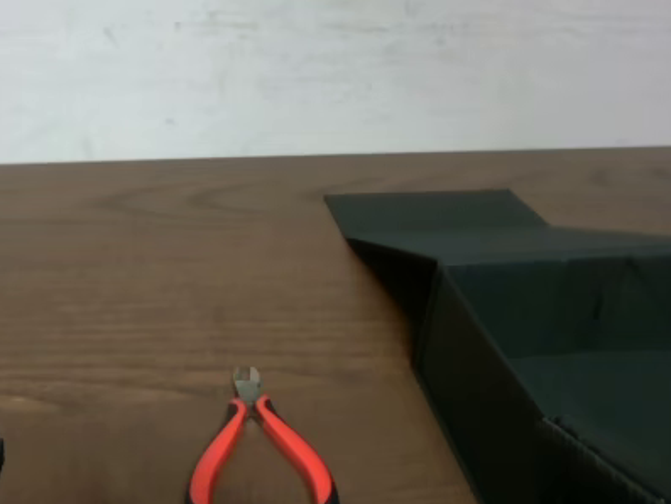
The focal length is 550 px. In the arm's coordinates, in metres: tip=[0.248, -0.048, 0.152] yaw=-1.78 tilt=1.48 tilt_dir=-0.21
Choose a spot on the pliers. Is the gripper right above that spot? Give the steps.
Pliers: pixel (301, 454)
Going straight down, the gripper lands: below the image
Gap right in the image ~ 0.025 m
Gap up in the image ~ 0.123 m
Image right, in the arm's axes = (cos(yaw), sin(yaw)) = (cos(-1.78), sin(-1.78)) = (-0.208, -0.978)
Image up, in the arm's axes = (-sin(yaw), cos(yaw)) = (0.978, -0.208)
Move = gap right * image right + gap up * image up = 0.025 * (-0.208, -0.978) + 0.123 * (0.978, -0.208) = (0.115, -0.050) m
Target = tip + move = (0.248, -0.048) + (0.115, -0.050) = (0.363, -0.098) m
Length of the move = sqrt(0.115**2 + (-0.050)**2) = 0.125 m
Lined up (within 0.02 m)? 0.125 >= 0.02, so no
